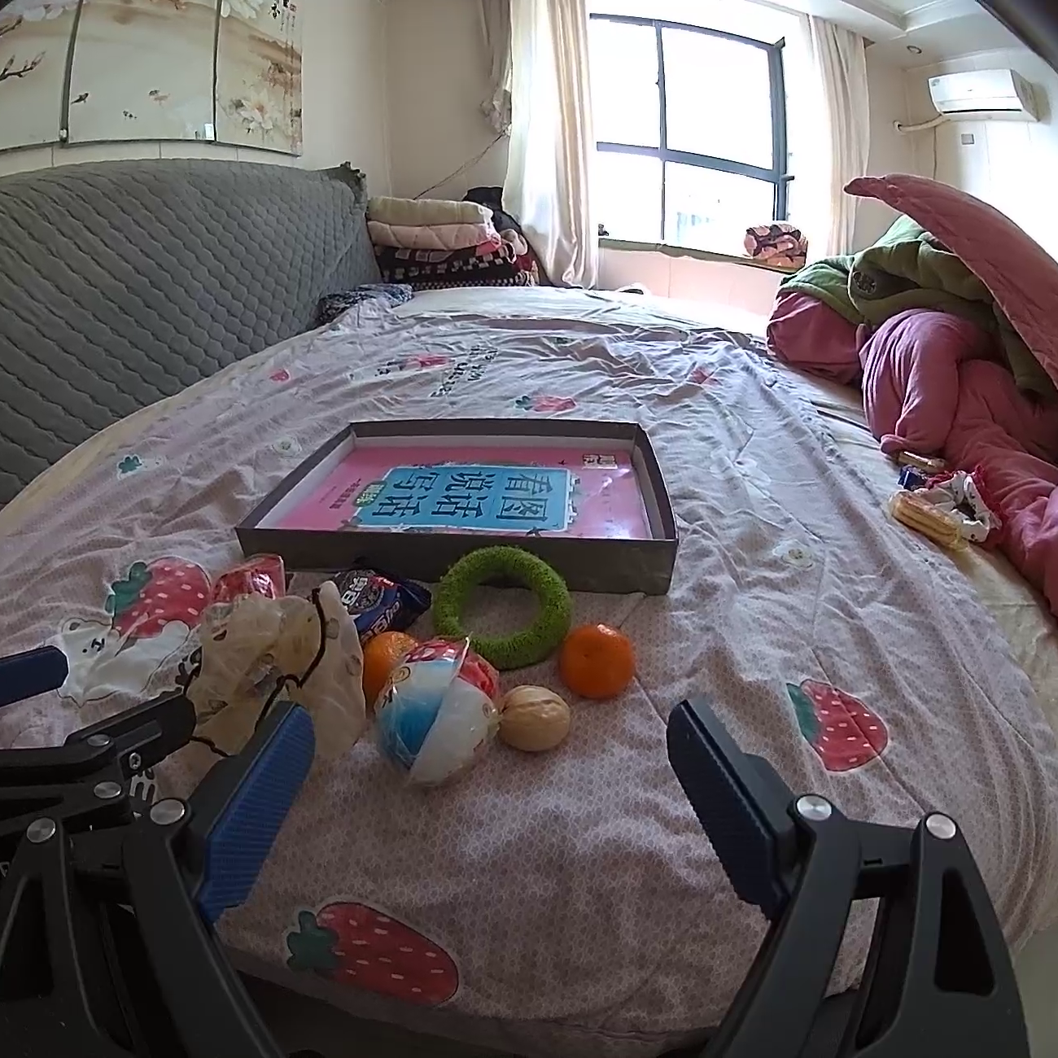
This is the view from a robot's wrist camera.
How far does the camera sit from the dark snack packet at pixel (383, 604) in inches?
10.7 inches
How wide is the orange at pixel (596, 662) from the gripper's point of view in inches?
1.5 inches
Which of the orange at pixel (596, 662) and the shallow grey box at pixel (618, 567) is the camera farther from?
The shallow grey box
